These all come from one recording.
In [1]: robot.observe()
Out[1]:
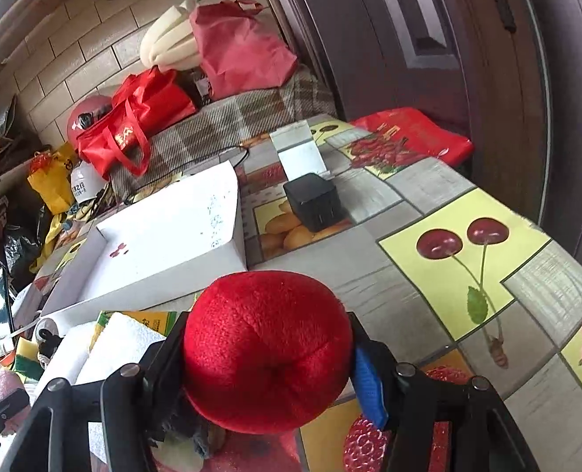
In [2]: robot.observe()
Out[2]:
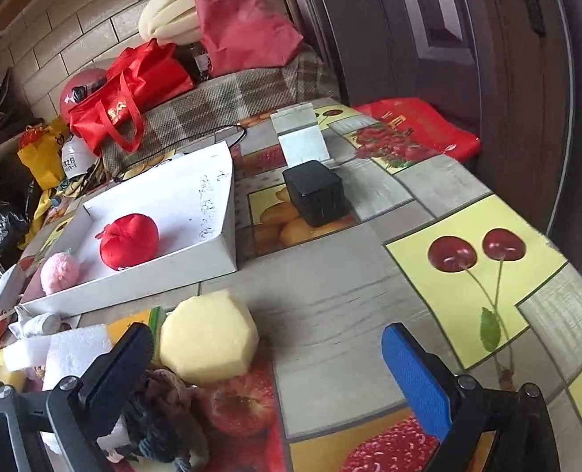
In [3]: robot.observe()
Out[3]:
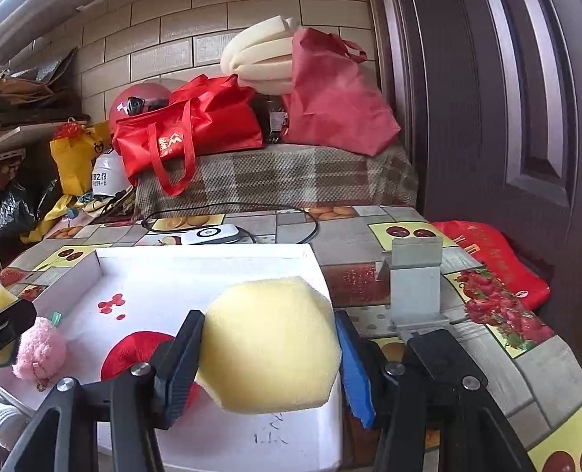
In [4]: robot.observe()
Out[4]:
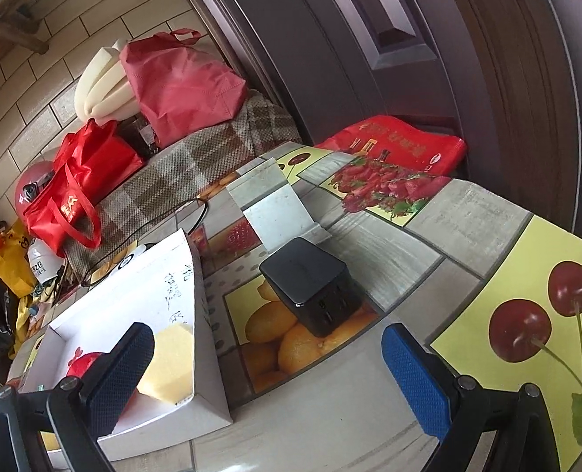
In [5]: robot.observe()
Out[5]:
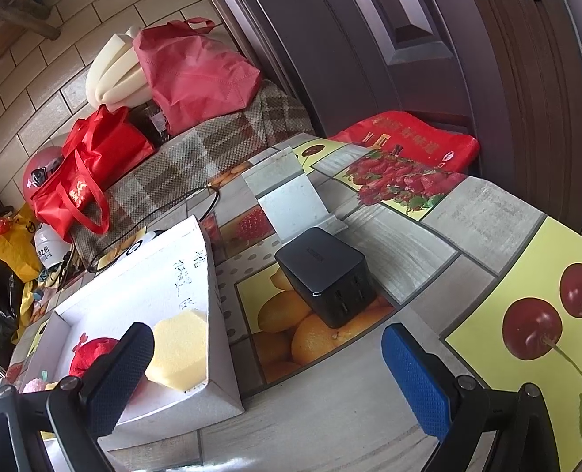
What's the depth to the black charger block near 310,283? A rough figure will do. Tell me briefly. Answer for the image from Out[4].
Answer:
16 cm from the camera.
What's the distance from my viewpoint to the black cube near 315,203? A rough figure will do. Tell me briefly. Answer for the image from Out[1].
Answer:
Depth: 26 cm.
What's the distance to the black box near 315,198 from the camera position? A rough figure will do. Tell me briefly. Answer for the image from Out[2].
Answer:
23 cm.
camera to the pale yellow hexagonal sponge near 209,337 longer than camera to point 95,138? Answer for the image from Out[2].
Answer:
No
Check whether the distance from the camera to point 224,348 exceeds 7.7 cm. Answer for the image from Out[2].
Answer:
Yes
